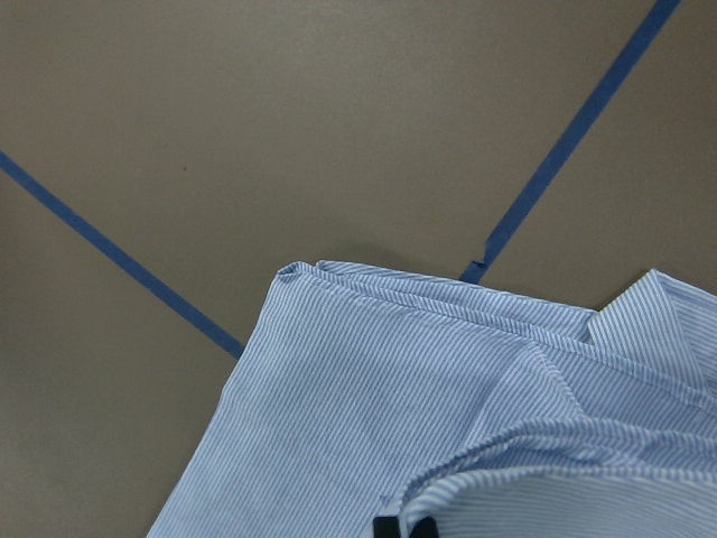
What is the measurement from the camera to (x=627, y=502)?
0.237 m

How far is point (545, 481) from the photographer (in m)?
0.230

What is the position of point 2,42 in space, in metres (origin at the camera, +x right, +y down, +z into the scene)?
(-0.253, -0.160, 0.364)

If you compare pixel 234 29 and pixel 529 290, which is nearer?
pixel 529 290

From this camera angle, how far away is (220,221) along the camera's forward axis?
0.325 meters

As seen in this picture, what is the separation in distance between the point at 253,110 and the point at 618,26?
0.683ft

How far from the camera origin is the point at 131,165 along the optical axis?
34.0cm

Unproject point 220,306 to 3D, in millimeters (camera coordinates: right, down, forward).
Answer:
(-88, 25, 326)

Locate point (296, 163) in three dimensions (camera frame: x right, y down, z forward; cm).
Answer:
(-3.8, -6.3, 31.3)

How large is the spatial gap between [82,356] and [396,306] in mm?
220

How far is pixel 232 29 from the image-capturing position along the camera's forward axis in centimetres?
32.2

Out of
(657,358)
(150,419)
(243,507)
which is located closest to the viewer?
(657,358)

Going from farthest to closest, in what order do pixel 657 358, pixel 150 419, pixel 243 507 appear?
pixel 150 419, pixel 243 507, pixel 657 358

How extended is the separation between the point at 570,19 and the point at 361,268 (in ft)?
0.571

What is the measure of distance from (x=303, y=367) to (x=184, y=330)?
86 mm

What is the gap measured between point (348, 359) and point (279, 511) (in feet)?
0.332

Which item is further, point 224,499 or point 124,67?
point 124,67

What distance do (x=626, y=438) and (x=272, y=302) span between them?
0.660 feet

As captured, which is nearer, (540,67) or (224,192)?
(540,67)

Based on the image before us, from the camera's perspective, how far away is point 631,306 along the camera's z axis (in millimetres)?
266

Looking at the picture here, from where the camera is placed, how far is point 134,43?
0.338 m

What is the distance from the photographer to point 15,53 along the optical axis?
36.2 centimetres

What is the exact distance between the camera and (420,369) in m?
0.288
